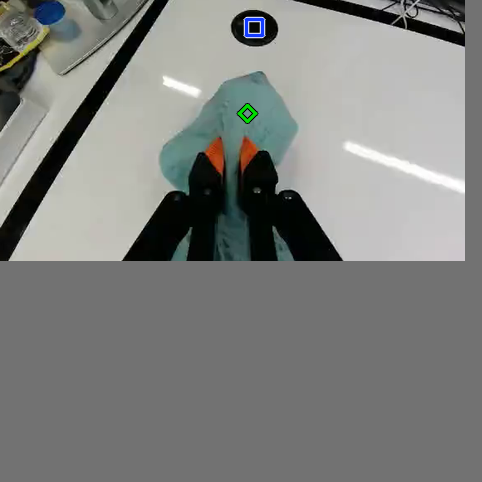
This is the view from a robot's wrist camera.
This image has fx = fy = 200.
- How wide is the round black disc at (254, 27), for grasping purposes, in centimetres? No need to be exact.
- It measures about 9 cm.
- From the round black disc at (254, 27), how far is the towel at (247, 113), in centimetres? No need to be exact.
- I'd say 25 cm.
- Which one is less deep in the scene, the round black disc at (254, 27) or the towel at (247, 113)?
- It looks like the towel is nearer.
